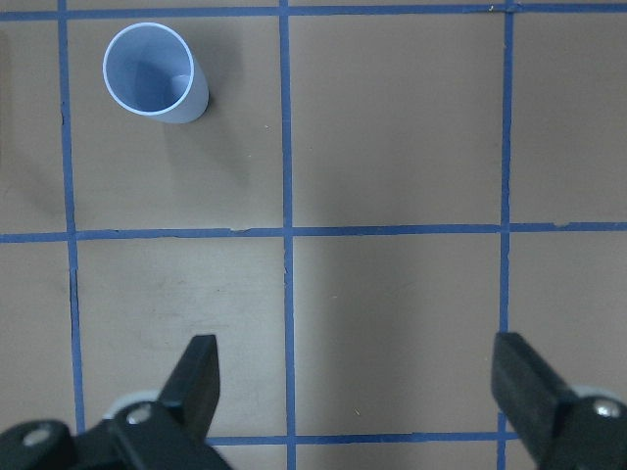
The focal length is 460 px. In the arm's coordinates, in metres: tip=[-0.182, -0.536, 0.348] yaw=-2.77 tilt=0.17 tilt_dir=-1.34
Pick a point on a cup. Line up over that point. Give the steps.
Cup: at (155, 83)
Where the gripper would land: (332, 256)
Gap right in the picture ≈ -0.185 m
Gap up in the picture ≈ 0.185 m
Picture right, in the arm's axes = (cos(yaw), sin(yaw)) = (cos(-2.77), sin(-2.77)) = (-0.932, -0.363)
Picture up, in the arm's axes = (-sin(yaw), cos(yaw)) = (0.363, -0.932)
Move = gap right · picture right + gap up · picture up = -0.185 · (-0.932, -0.363) + 0.185 · (0.363, -0.932) = (0.240, -0.105) m
New position = tip + move = (-0.182, -0.536) + (0.240, -0.105) = (0.058, -0.641) m
Length of the move = √(0.240² + (-0.105)²) = 0.262 m
Lined up already (within 0.02 m)? 0.262 ≥ 0.02, so no
